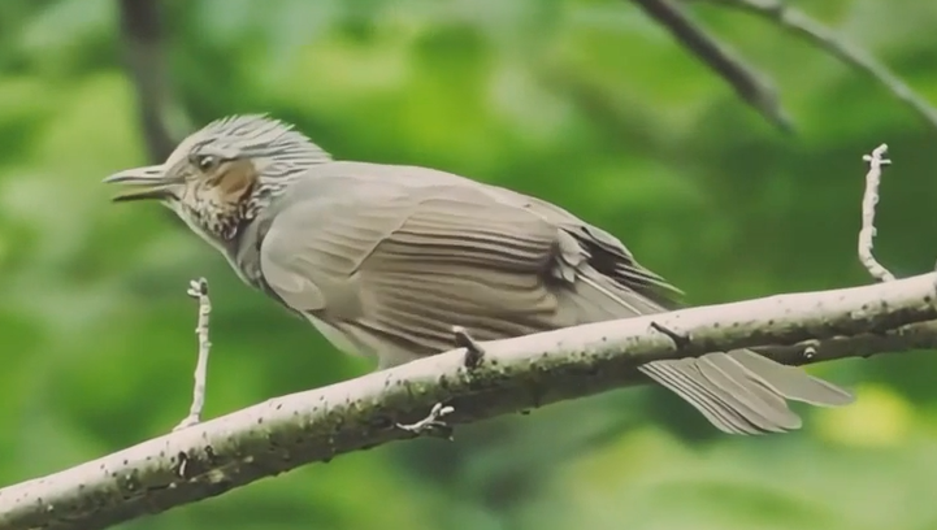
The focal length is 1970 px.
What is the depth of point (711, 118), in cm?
91.2
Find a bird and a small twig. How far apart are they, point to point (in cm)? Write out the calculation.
Bird: at (432, 260), depth: about 64.2 cm
Small twig: at (203, 352), depth: about 61.7 cm
Difference across the image: about 7.7 cm
Depth difference = 64.2 - 61.7 = 2.5 cm
Straight-line distance = sqrt(difference across the image^2 + depth difference^2) = sqrt(7.7^2 + 2.5^2) = 8.1 cm
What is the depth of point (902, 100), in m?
0.869
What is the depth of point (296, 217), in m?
0.691
